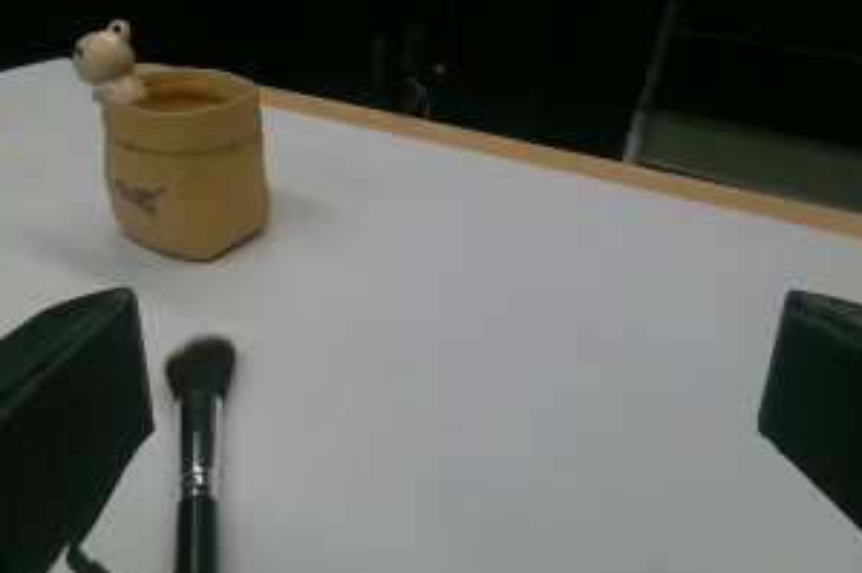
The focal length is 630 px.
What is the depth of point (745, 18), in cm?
137.5
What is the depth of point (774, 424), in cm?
8.6
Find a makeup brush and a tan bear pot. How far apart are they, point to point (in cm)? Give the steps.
Makeup brush: at (203, 361), depth ≈ 23.1 cm
Tan bear pot: at (185, 136), depth ≈ 28.0 cm
Difference across the image ≈ 9.9 cm
Depth difference = 28.0 − 23.1 = 4.9 cm
Straight-line distance = √(difference across the image² + depth difference²) = √(9.9² + 4.9²) = 11.0 cm
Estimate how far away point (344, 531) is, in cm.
19.1
